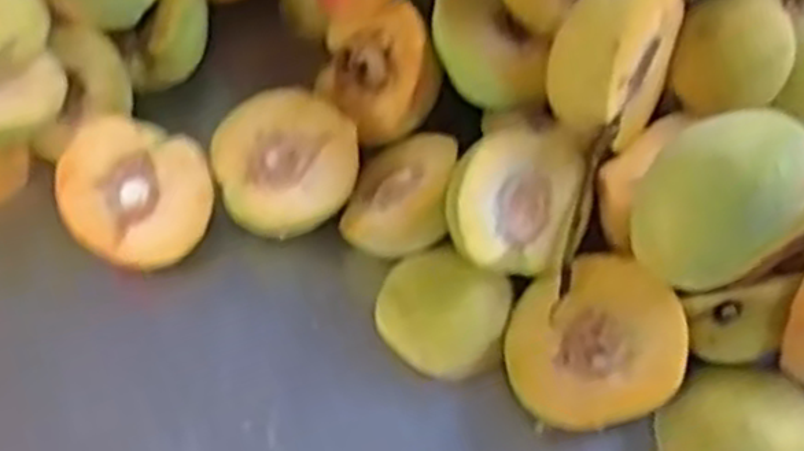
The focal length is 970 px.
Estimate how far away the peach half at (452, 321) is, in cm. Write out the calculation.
Endpoints: (374, 306), (512, 306)
Physical span: about 6.0 cm
Span in the image = 512 - 374 = 138 px
Depth = focal length * physical span / span in the image = 970 * 6.0 / 138 = 42.2 cm
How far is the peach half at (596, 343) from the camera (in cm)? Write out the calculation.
Endpoints: (503, 343), (689, 343)
Physical span: about 7.9 cm
Span in the image = 689 - 503 = 186 px
Depth = focal length * physical span / span in the image = 970 * 7.9 / 186 = 41.2 cm
